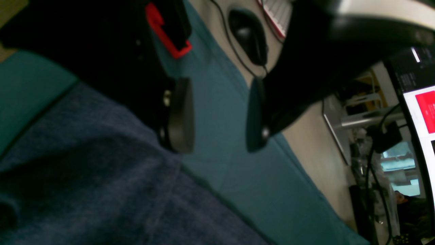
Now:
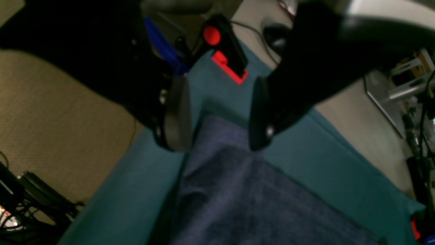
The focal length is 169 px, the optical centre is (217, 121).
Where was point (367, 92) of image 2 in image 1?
[324, 114]
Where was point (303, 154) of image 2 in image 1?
[244, 165]
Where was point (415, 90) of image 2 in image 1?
[368, 121]
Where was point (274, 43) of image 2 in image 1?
[238, 31]
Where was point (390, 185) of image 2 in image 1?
[331, 213]
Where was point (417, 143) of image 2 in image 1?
[362, 173]
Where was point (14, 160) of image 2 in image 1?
out of view
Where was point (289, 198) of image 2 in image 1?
[209, 224]
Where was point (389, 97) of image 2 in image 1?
[341, 124]
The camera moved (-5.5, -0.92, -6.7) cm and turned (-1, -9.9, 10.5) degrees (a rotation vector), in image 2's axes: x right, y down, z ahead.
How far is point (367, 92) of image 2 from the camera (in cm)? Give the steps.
Same point in image 1: (324, 114)
Lens distortion: too large to triangulate
Estimated depth: about 57.4 cm
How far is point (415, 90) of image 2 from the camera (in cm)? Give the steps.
Same point in image 1: (368, 121)
Lens distortion: too large to triangulate
Estimated depth: about 61.8 cm
